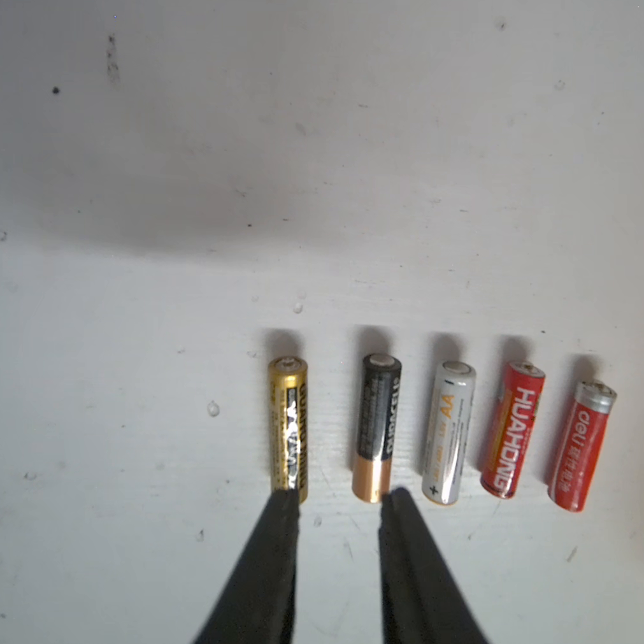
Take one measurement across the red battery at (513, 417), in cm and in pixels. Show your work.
Actual size ≈ 4.9 cm
Edges: (494, 494), (527, 362)
Size in the image = sqrt((527 - 494)^2 + (494 - 362)^2) = 136 px
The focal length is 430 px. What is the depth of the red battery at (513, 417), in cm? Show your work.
Distance from the camera = focal length * actual size / size in the image = 430 * 4.9 / 136 = 15.5 cm
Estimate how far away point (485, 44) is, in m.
0.141
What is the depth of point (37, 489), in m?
0.145
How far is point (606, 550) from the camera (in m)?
0.191
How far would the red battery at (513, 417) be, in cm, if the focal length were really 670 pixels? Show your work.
Distance from the camera = focal length * actual size / size in the image = 670 * 4.9 / 136 = 24.1 cm
